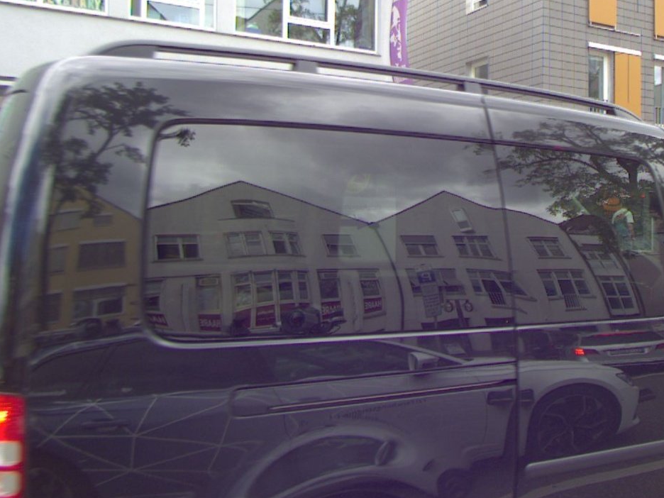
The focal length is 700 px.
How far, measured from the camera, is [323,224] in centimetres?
181

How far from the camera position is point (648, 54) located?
1779 centimetres

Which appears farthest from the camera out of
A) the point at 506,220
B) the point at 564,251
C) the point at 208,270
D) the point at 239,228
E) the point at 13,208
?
the point at 208,270

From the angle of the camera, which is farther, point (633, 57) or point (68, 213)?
point (633, 57)

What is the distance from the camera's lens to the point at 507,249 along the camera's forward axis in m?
2.48

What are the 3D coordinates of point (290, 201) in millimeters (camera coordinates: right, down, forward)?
(-102, -119, 1807)

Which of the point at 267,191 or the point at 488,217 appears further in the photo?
the point at 488,217

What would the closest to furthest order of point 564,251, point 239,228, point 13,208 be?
1. point 13,208
2. point 239,228
3. point 564,251

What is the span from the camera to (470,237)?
249cm

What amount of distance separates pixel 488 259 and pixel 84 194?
53.8 inches

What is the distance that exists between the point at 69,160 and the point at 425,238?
1423 millimetres

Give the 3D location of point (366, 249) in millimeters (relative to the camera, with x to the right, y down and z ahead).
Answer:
(156, 2, 3042)

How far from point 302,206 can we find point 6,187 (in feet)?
2.19

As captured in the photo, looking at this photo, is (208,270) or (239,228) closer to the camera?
(239,228)

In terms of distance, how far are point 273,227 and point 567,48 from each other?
54.3 feet

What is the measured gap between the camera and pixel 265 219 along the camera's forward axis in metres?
1.81

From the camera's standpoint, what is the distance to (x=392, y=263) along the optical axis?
2.92 meters

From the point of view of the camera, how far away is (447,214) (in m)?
2.95

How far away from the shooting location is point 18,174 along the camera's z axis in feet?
5.27

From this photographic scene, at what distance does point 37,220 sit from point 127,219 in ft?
0.59

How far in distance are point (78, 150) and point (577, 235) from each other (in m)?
1.51

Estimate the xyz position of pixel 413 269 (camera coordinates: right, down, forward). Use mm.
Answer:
(328, 76, 2766)

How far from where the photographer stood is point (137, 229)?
167 cm
